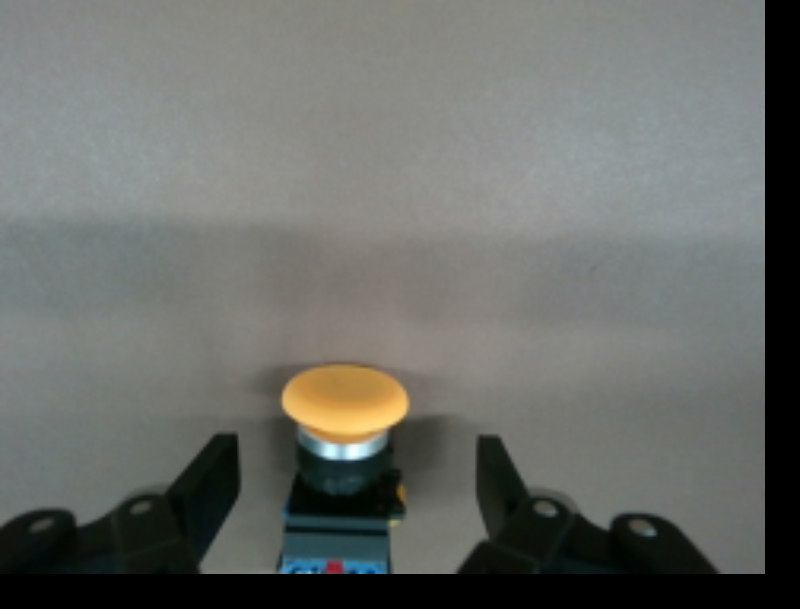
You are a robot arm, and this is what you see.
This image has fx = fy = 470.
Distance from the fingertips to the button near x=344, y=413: 4.2 centimetres.
